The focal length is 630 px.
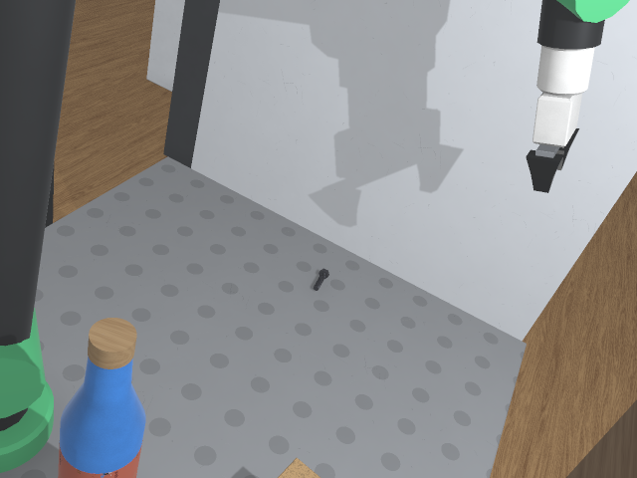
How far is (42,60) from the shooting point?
1.177 ft

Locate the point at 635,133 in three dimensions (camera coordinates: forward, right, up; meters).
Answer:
(0.791, 0.398, 0.132)

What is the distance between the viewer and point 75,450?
0.44 m

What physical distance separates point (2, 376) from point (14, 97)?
23.5cm

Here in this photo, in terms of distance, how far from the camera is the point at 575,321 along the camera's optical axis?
2073mm

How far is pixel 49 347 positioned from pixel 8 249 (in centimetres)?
27.2

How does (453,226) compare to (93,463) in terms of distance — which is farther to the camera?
(453,226)

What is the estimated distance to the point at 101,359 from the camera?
40.4cm

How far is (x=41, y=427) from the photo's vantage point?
0.56 metres

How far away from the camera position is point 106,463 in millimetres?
450

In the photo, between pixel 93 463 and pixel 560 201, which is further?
pixel 560 201

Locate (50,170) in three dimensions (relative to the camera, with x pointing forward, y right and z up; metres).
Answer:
(0.419, -0.179, 0.045)

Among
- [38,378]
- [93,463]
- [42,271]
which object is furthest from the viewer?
[42,271]

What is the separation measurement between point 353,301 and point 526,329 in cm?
31.3

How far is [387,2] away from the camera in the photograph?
84.7cm

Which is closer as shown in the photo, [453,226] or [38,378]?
[38,378]

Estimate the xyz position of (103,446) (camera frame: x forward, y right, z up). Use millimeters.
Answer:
(440, -151, -145)

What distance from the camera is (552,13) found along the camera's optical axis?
22.92 inches

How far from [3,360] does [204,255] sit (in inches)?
15.26

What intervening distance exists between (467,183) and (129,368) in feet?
2.05

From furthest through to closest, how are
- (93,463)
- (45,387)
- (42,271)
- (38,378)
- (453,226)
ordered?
(453,226)
(42,271)
(45,387)
(38,378)
(93,463)

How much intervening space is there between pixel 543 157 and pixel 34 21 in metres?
0.48

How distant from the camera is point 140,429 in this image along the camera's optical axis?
46.2 cm
